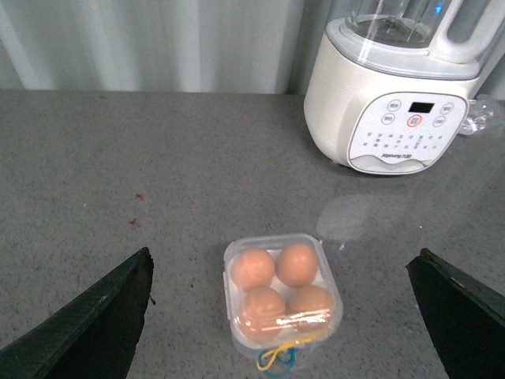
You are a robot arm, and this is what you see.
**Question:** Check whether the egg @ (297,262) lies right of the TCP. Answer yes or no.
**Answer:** yes

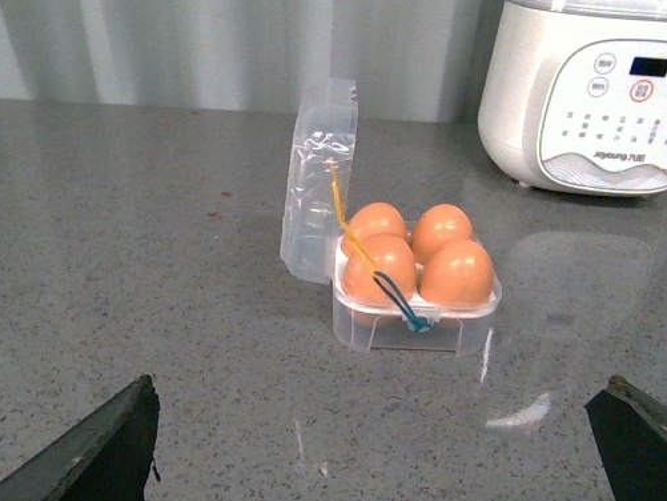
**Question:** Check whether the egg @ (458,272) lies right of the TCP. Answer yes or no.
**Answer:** yes

